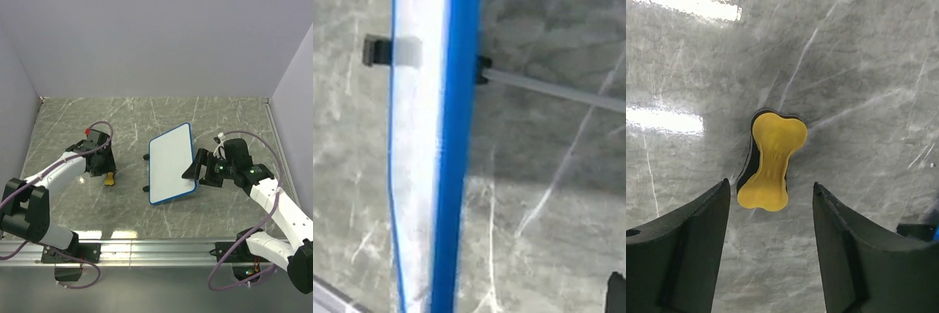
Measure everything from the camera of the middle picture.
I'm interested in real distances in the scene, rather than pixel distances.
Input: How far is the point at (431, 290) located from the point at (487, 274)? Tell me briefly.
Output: Around 0.213 m, point to point.
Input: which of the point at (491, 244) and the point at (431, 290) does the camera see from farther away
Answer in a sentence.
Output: The point at (491, 244) is more distant.
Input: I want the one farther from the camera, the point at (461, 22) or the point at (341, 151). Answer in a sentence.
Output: The point at (341, 151), it's more distant.
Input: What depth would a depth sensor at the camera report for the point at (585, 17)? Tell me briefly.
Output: Around 0.262 m.
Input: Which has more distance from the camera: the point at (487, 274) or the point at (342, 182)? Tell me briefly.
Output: The point at (342, 182), by depth.
